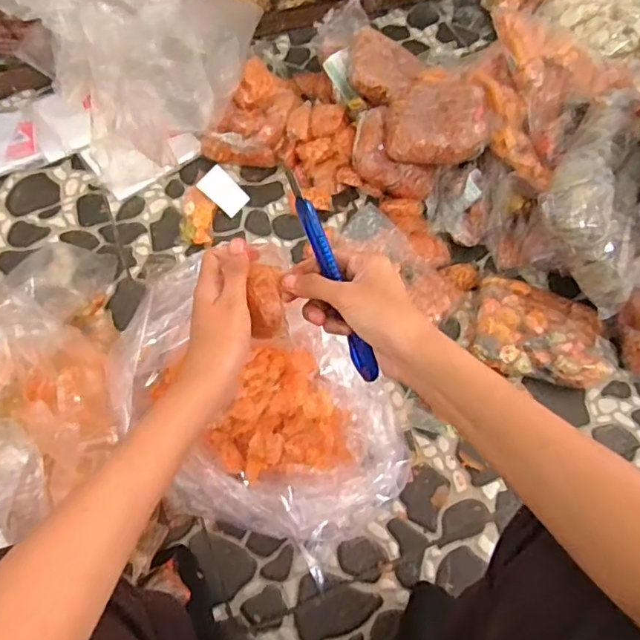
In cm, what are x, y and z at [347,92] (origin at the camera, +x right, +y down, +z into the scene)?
(4.5, -40.5, 96.2)

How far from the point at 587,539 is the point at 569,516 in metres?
0.014

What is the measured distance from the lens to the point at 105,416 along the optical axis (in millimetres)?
624

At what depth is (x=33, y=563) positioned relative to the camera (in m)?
0.270

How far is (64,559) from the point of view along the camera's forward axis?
0.278 m

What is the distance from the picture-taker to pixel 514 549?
41.3cm

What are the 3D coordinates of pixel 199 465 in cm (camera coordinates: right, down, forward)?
(-13.1, 15.4, 58.4)

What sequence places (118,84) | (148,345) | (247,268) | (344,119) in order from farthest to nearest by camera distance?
(344,119)
(118,84)
(148,345)
(247,268)

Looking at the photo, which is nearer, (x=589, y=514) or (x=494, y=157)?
(x=589, y=514)

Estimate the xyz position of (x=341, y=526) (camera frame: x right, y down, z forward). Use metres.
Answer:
(0.025, 0.261, 0.702)

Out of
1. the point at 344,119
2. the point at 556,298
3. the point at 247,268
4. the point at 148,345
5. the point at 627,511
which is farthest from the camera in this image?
the point at 344,119

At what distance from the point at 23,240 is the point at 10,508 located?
0.494m

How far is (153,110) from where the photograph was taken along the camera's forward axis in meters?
0.762

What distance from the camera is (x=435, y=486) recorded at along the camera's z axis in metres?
0.735

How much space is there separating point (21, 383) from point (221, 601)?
13.71 inches

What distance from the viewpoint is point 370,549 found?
696 millimetres

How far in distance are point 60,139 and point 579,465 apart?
3.024ft

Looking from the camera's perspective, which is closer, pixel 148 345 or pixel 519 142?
pixel 148 345

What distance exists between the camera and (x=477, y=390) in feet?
1.101

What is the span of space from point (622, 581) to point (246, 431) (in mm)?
428

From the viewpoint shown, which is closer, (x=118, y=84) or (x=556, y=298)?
(x=118, y=84)

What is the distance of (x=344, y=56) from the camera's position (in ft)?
3.114

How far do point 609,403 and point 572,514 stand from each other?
1.846 feet
